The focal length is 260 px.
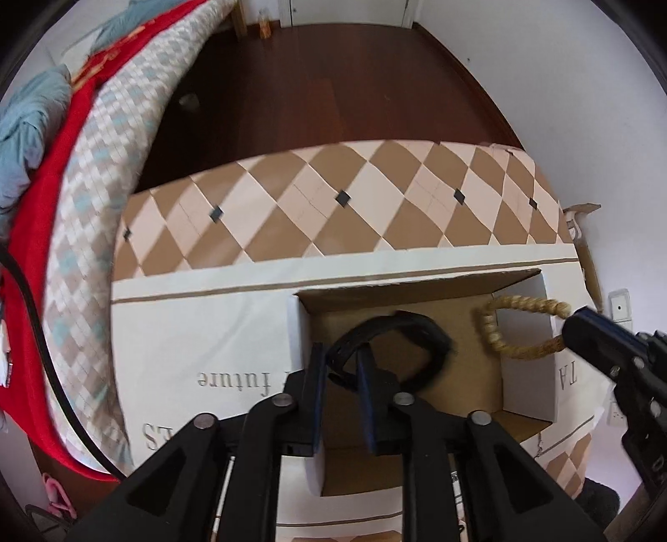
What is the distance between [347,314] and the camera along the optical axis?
0.199 metres

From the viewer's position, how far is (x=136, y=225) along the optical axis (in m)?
0.215

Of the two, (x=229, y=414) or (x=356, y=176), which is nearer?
(x=229, y=414)

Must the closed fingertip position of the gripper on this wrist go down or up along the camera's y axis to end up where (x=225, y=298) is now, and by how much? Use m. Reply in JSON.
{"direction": "up", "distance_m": 0.022}

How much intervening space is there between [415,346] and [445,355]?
0.084 feet

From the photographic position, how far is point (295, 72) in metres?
0.889

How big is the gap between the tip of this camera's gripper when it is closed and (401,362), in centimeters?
8.8

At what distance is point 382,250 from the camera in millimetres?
215

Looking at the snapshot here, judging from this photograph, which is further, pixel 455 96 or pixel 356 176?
pixel 455 96

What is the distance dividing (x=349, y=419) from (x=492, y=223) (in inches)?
9.21

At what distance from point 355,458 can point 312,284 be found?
14.1 centimetres

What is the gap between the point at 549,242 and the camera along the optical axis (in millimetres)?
228

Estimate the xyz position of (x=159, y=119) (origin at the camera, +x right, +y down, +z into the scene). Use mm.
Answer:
(-347, -324, 337)

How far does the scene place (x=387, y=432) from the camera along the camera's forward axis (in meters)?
0.067

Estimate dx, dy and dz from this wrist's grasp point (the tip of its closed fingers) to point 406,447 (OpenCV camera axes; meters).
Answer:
(0.021, 0.014, -0.068)

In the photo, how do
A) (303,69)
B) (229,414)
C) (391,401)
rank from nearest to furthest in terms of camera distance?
(391,401)
(229,414)
(303,69)

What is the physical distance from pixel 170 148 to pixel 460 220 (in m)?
1.072

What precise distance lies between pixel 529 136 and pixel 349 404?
3.741 feet

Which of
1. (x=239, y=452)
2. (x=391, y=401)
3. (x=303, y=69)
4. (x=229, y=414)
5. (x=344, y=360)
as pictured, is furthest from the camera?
(x=303, y=69)

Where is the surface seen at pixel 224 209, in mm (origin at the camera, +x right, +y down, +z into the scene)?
(-105, -70, 220)

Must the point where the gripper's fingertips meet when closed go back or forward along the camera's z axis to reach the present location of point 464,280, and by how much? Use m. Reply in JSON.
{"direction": "forward", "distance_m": 0.020}

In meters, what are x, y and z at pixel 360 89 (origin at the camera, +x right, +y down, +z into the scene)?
(0.107, -0.829, 0.864)

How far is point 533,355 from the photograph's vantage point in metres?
0.140

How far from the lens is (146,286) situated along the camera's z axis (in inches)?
7.92

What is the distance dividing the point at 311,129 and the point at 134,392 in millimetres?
905

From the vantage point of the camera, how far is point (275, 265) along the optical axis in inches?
8.24

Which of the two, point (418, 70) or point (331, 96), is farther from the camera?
point (418, 70)
